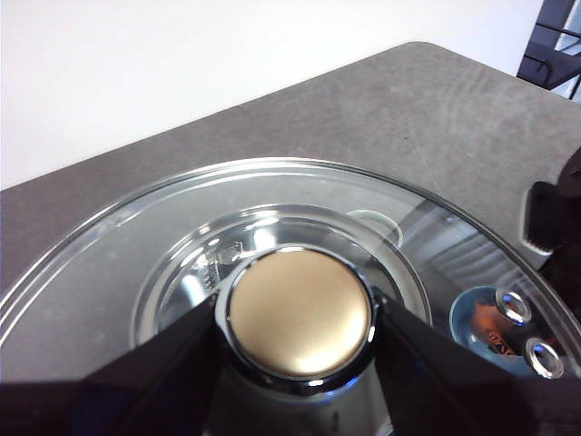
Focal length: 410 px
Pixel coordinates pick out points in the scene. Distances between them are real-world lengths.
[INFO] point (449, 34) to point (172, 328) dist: 1238 mm
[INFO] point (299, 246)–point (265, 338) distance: 30 mm
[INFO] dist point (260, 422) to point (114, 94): 690 mm
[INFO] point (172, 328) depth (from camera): 102 mm
